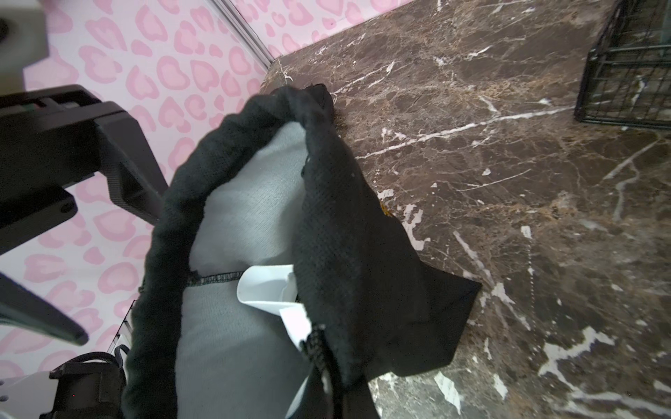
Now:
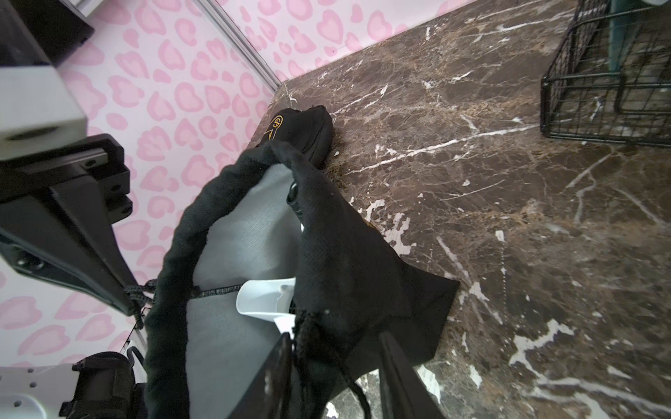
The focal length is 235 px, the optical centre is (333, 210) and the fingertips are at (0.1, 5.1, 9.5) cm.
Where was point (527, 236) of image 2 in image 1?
[558, 233]
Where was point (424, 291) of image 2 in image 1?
[443, 291]
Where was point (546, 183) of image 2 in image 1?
[580, 174]
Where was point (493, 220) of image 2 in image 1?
[518, 215]
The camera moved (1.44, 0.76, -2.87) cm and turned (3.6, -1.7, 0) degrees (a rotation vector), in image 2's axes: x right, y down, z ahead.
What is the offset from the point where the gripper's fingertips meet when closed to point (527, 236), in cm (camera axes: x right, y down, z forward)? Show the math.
Match in image 1: (558, 233)
Lens distortion: small
Without the rotation = (558, 233) rotated by (-3.6, 1.7, 0) degrees = (574, 249)
Parallax in x = 574 − 527 = 47 px
Pixels from centre = 574 − 333 = 241 px
Depth = (focal length × move right − pixels from centre × move ahead) / parallax = (235 × 1.44 − 241 × (-2.87)) / 47 = (338.4 − (-691.67)) / 47 = 1030.07 / 47 = 21.9 cm
Right of the camera ≈ 18.2 cm
Down from the camera ≈ 2.3 cm
Offset = (right, down, depth) − fingertips = (18.2, 2.3, 21.9) − (0.1, 5.1, 9.5) = (18.1, -2.8, 12.4) cm
Between the fingers? no
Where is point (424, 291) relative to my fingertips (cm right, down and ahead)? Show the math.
Match in image 1: (443, 291)
Lens distortion: small
Without the rotation = (443, 291) rotated by (-3.6, 1.7, 0) degrees = (454, 309)
Parallax in x = 454 − 424 = 30 px
Pixels from centre = 454 − 333 = 121 px
Depth = (focal length × move right − pixels from centre × move ahead) / parallax = (235 × 1.44 − 121 × (-2.87)) / 30 = (338.4 − (-347.27)) / 30 = 685.67 / 30 = 22.9 cm
Right of the camera ≈ 8.9 cm
Down from the camera ≈ 7.3 cm
Offset = (right, down, depth) − fingertips = (8.9, 7.3, 22.9) − (0.1, 5.1, 9.5) = (8.8, 2.2, 13.4) cm
Between the fingers? no
